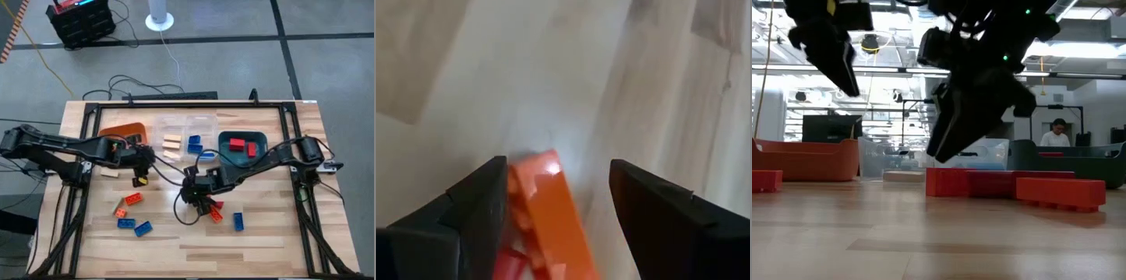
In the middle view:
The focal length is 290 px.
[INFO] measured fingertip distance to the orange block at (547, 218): 24 millimetres
